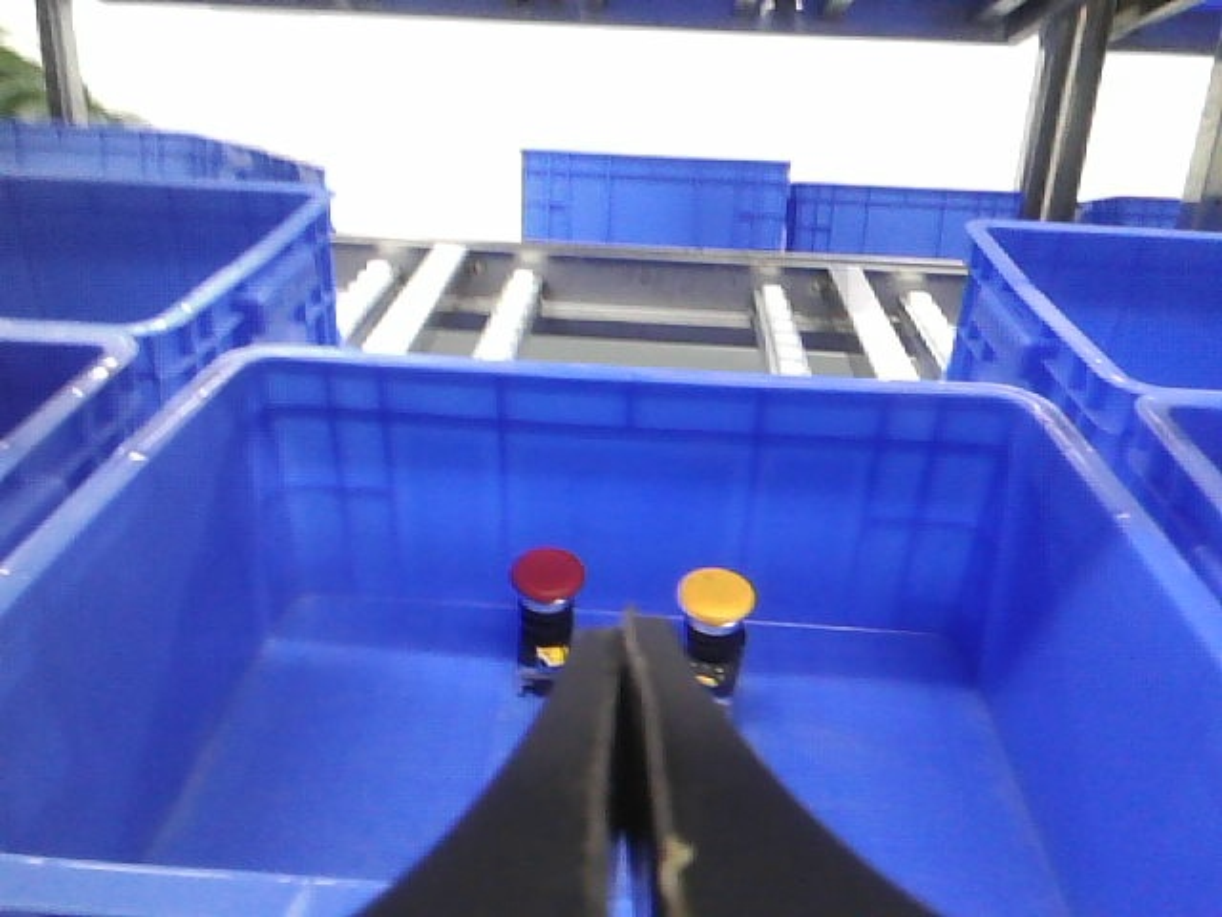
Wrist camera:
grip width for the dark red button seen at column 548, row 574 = 4 centimetres
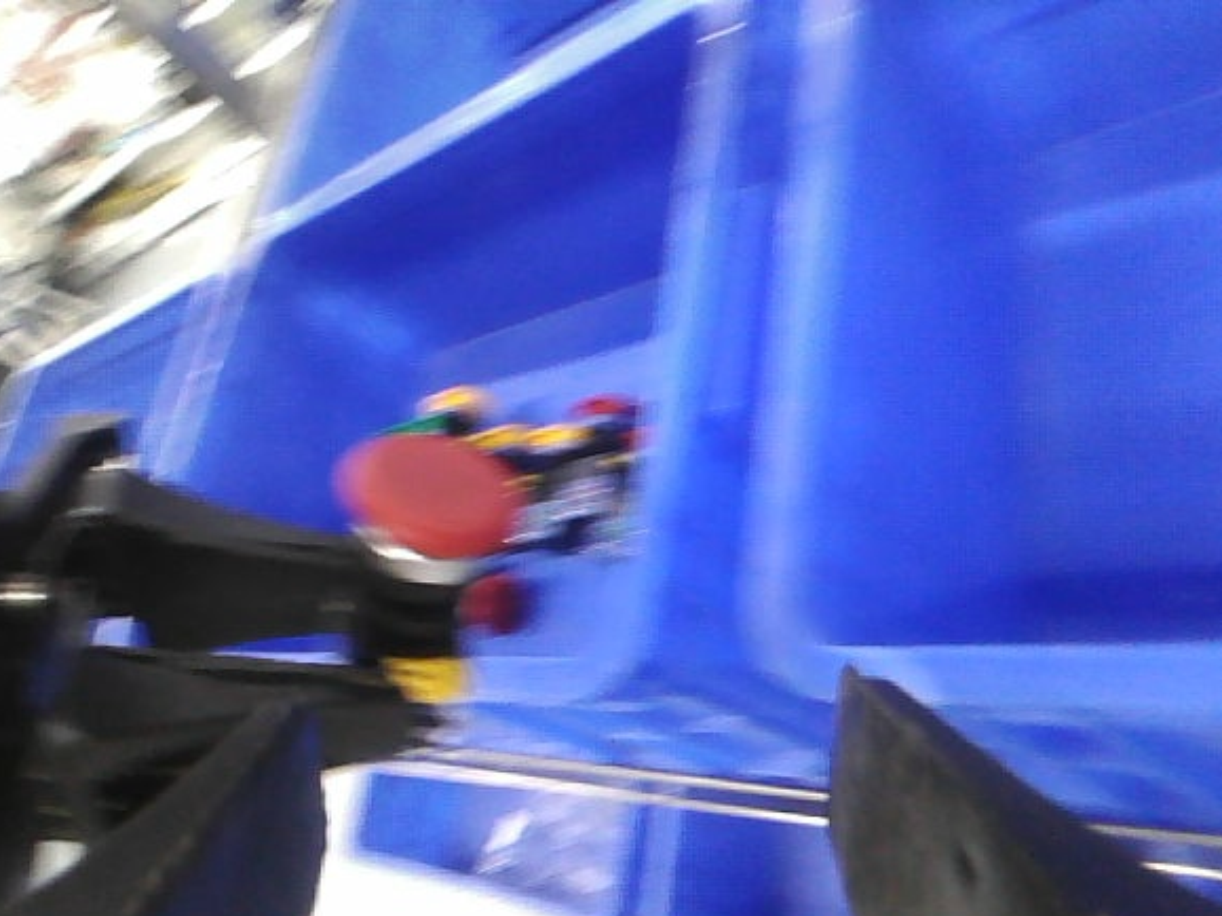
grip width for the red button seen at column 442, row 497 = 4 centimetres
